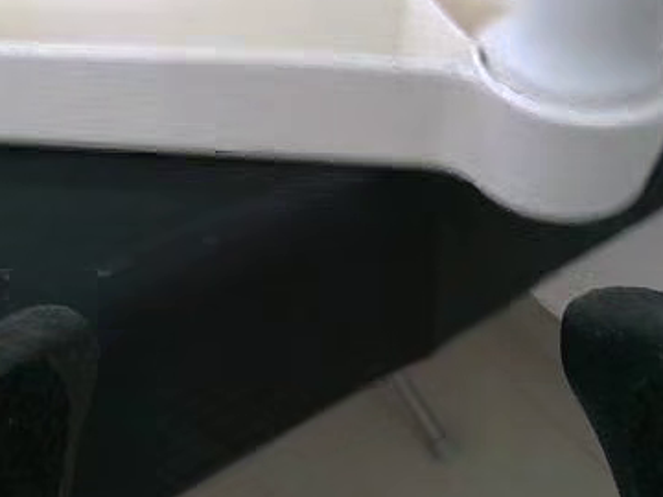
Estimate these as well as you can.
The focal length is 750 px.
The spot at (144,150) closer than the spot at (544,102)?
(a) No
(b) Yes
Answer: (a)
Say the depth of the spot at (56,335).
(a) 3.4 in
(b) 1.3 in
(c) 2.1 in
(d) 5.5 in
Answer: (a)
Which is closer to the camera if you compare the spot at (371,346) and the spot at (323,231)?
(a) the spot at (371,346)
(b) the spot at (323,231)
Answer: (b)
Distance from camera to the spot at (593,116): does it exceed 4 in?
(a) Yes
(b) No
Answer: (a)
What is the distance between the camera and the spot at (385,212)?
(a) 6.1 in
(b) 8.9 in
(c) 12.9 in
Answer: (b)
